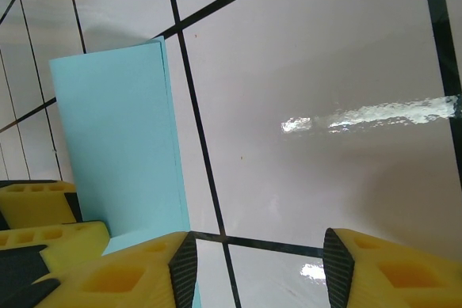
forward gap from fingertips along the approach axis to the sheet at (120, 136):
9 cm
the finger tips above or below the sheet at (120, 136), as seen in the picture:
below
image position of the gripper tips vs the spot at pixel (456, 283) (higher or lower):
higher
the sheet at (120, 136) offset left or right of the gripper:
left 8 cm
